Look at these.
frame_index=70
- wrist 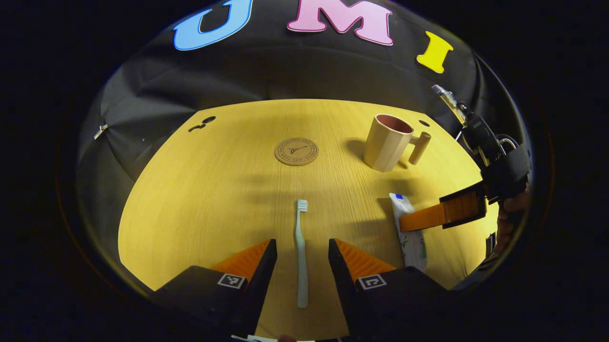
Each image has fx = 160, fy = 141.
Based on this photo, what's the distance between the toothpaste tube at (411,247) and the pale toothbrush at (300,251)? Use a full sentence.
The distance from the toothpaste tube at (411,247) to the pale toothbrush at (300,251) is 16.1 cm.
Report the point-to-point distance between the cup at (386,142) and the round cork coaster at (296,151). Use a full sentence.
The direct distance between the cup at (386,142) and the round cork coaster at (296,151) works out to 18.6 cm.
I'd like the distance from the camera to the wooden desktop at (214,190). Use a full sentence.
In camera coordinates, the wooden desktop at (214,190) has a depth of 24.4 cm.
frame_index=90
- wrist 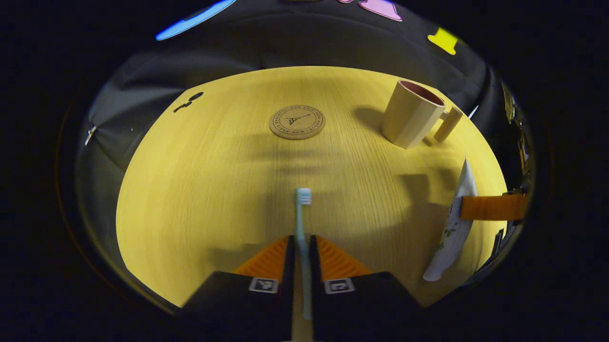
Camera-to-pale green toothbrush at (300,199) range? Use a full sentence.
The distance from the camera to the pale green toothbrush at (300,199) is 16.7 cm.
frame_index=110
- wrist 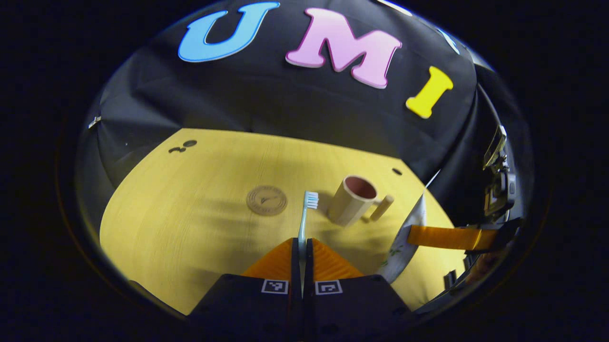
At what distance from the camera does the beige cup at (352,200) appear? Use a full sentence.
From the lens, the beige cup at (352,200) is about 25.4 cm away.
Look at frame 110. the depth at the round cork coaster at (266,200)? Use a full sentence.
The round cork coaster at (266,200) sits 33.8 cm from the camera.
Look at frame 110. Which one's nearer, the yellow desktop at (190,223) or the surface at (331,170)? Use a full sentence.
Between the yellow desktop at (190,223) and the surface at (331,170), the one that comes first in depth is the yellow desktop at (190,223).
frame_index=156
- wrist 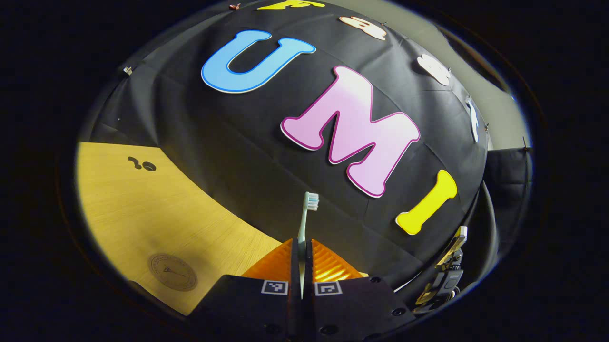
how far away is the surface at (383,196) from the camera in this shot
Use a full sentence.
The surface at (383,196) appears at a camera distance of 41.3 cm.
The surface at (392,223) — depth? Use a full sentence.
The surface at (392,223) is at a depth of 43.7 cm.
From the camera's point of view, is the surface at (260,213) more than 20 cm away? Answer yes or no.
yes
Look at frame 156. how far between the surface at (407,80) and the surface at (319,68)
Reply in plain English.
Straight-line distance, the surface at (407,80) to the surface at (319,68): 33.4 cm.
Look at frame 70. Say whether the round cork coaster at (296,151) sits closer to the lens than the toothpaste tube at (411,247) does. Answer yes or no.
no
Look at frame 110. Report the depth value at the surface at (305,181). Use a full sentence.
The distance between the lens and the surface at (305,181) is 43.0 cm.
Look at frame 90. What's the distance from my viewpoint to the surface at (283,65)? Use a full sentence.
Measured from the camera, the surface at (283,65) is 40.8 cm away.
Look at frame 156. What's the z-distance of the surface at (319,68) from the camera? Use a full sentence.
In camera coordinates, the surface at (319,68) has a depth of 33.0 cm.
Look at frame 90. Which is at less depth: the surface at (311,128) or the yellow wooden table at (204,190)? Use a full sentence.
Of the surface at (311,128) and the yellow wooden table at (204,190), the camera is closer to the yellow wooden table at (204,190).
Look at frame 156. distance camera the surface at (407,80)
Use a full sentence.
The distance between the lens and the surface at (407,80) is 34.7 cm.
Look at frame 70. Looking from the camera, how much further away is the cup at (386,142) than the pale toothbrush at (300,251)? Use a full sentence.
The extra depth of the cup at (386,142) over the pale toothbrush at (300,251) is 5.2 cm.
